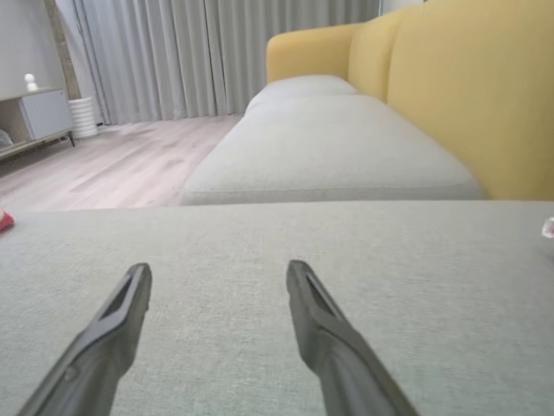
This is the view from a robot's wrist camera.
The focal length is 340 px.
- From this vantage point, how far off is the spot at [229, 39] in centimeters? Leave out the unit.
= 344
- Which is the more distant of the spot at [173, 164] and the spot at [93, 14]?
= spot at [93, 14]
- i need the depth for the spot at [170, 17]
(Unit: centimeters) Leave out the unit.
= 338
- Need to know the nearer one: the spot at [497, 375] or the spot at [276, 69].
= spot at [497, 375]
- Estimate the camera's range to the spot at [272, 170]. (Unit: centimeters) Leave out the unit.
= 67
